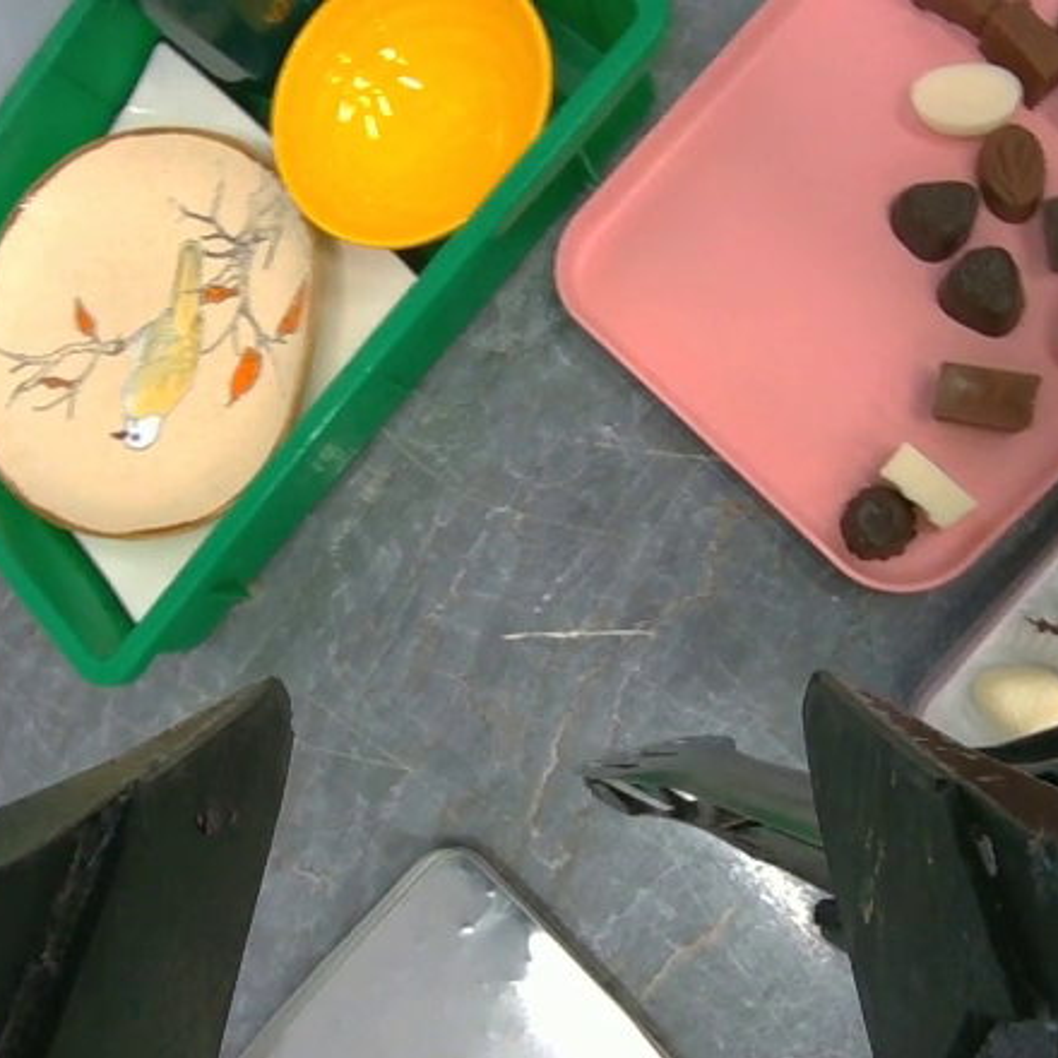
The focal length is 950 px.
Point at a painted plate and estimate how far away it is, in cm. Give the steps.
Location: (138, 325)
Edge pixels: (129, 535), (160, 130)
Size in the image = sqrt((160 - 129)^2 + (535 - 130)^2) = 406 px
Actual size ≈ 19.3 cm
Distance from the camera = focal length * actual size / size in the image = 950 * 19.3 / 406 = 45.2 cm
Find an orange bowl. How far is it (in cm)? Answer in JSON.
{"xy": [412, 109], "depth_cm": 41.4}
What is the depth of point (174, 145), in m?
0.443
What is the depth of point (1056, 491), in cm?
35.9
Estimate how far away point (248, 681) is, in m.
0.459
